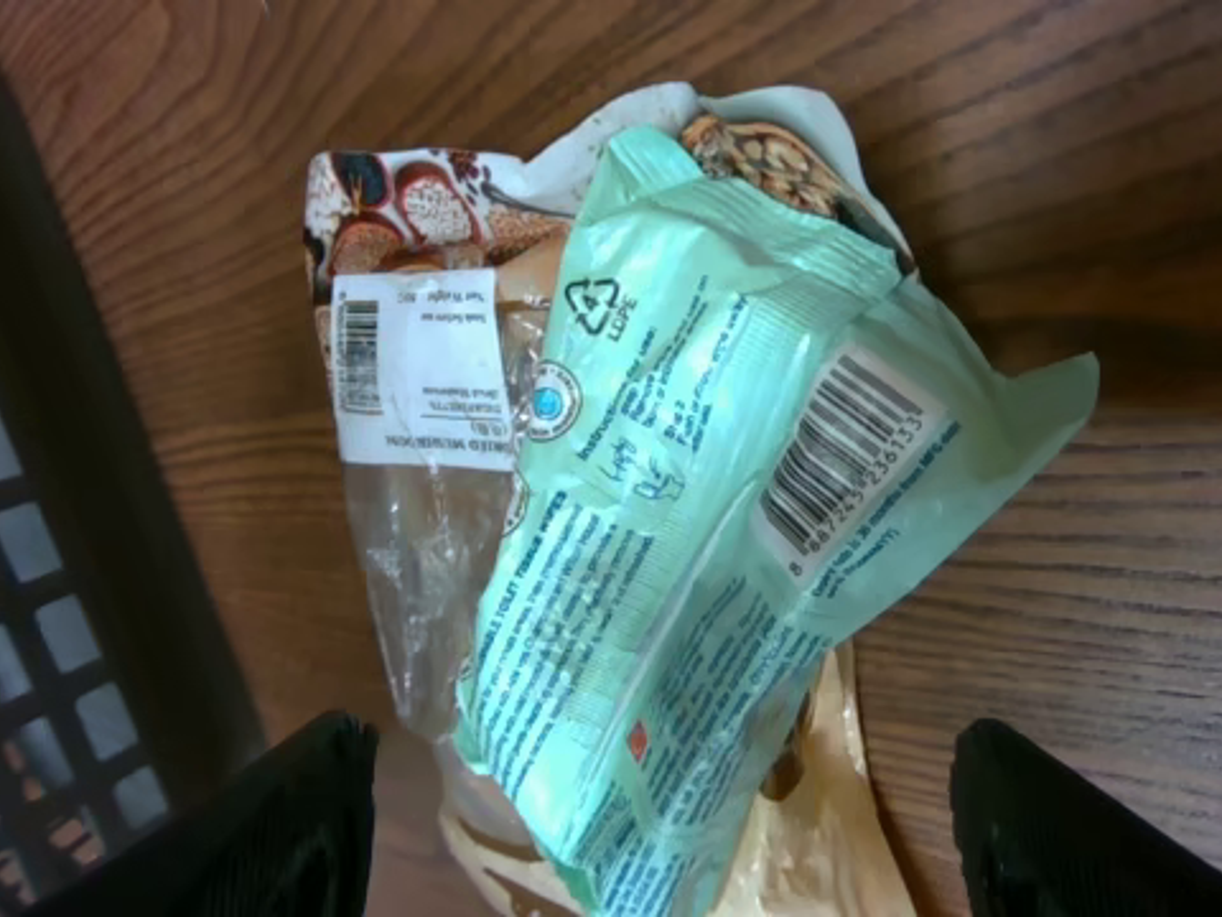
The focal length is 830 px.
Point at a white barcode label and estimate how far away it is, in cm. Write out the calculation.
Position in the image: (871, 419)
Edge pixels: (766, 544), (898, 376)
Size in the image = √((898 - 766)² + (544 - 376)²) = 214 px
Real size ≈ 2.8 cm
Depth = focal length · real size / size in the image = 830 · 2.8 / 214 = 10.9 cm
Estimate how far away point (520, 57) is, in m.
0.165
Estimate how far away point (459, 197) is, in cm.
15.6
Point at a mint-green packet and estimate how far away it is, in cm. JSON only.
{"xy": [785, 436], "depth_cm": 11.3}
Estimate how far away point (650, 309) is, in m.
0.126
